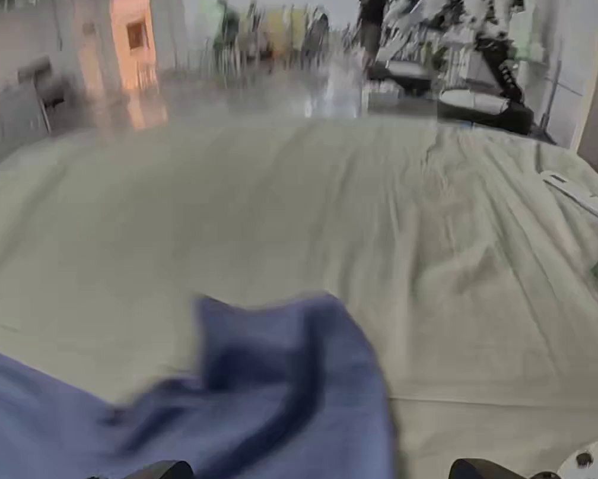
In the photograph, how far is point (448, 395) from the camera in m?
0.20

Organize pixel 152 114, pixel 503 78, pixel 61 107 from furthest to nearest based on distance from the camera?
pixel 61 107, pixel 152 114, pixel 503 78

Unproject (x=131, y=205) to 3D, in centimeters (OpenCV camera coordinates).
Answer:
(-25.3, -6.1, 47.9)

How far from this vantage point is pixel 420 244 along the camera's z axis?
1.163 feet

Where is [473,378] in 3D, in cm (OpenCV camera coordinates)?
(13.2, 10.0, 21.4)

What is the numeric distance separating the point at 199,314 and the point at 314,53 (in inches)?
259.49

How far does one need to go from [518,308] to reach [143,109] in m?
5.00

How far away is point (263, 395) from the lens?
0.21 m

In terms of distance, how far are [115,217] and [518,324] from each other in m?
0.52

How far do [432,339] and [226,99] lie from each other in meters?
4.25

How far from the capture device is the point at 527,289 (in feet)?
0.95

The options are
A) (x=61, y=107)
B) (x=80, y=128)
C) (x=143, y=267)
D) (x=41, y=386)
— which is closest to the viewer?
(x=41, y=386)

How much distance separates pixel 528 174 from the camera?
53.1 cm

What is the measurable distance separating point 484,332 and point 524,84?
3957 mm

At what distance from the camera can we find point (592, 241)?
0.35 m

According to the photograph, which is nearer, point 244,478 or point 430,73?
point 244,478

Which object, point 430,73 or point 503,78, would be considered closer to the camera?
point 503,78

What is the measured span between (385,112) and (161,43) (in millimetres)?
5487

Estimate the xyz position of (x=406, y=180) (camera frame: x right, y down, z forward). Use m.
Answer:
(0.159, -0.093, 0.491)

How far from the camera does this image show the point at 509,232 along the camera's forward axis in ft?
1.23

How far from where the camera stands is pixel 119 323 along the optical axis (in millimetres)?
280

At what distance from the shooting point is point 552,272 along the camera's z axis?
308 mm

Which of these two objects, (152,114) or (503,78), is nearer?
(503,78)
